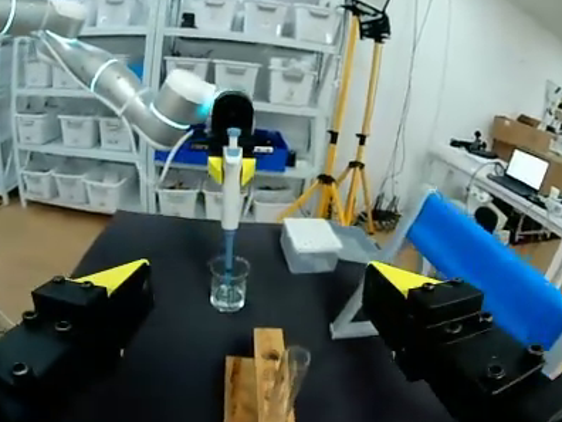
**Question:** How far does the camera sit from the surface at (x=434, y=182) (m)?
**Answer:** 2.73 metres

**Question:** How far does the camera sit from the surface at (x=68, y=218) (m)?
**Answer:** 1.86 metres

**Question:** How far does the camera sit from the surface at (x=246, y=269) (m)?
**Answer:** 0.49 metres

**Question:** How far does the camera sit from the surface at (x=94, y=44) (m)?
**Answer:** 1.75 metres

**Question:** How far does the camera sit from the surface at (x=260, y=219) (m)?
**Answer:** 2.11 metres

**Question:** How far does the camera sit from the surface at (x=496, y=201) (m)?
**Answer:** 2.61 metres

